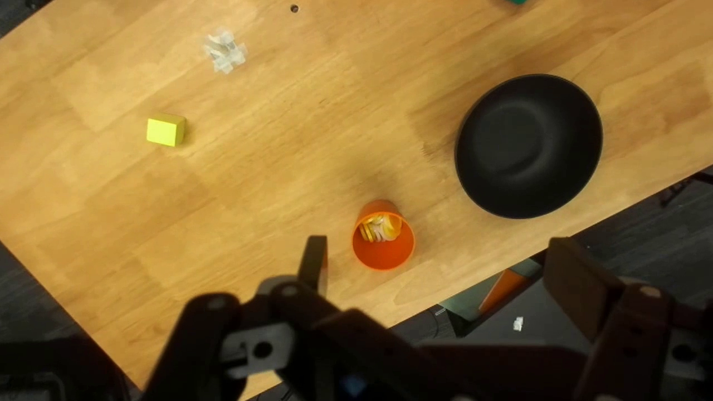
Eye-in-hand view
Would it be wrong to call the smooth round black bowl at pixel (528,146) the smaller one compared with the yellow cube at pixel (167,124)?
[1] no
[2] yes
[2]
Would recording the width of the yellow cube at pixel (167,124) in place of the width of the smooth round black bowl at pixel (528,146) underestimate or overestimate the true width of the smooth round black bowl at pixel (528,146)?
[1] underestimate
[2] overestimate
[1]
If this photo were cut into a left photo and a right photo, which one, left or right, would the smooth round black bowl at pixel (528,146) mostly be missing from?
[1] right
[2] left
[2]
